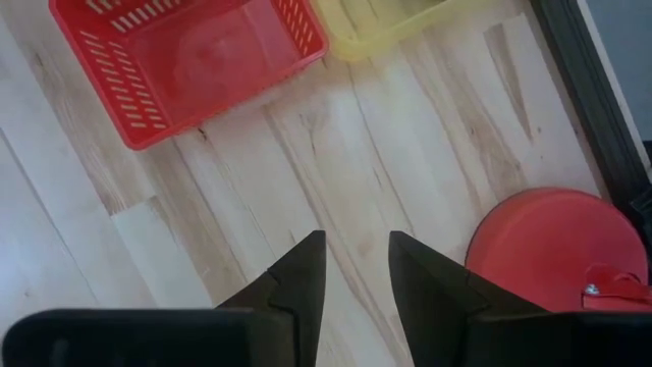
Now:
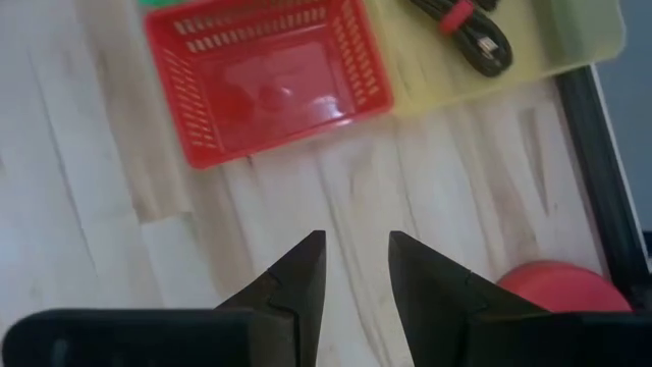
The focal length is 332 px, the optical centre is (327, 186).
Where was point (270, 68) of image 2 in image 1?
[206, 34]
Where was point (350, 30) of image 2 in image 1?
out of view
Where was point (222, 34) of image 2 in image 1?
[145, 5]
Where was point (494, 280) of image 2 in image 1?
[480, 217]
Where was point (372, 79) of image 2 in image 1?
[305, 21]
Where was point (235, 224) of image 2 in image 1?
[201, 200]
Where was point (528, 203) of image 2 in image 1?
[507, 130]
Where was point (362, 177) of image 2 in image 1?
[322, 132]
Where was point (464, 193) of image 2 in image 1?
[434, 130]
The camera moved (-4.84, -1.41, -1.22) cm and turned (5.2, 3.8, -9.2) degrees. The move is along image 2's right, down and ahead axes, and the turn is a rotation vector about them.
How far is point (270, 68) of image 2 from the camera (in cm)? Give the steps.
Match in image 1: (206, 34)
Lens distortion: small
Without the rotation = (206, 34) rotated by (-5.2, -3.8, 9.2) degrees = (209, 47)
Parallax in x = 209 - 270 = -61 px
Pixels from centre = 209 - 327 = -118 px
Depth = (focal length · move right - pixels from centre · move ahead) / parallax = (332 · (-4.84) - (-118) · (-1.22)) / (-61) = (-1606.88 - 143.96) / (-61) = -1750.84 / (-61) = 28.7 cm
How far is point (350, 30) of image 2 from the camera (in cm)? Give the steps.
Match in image 1: out of view, so can't triangulate
Depth by eye ≈ 26.4 cm
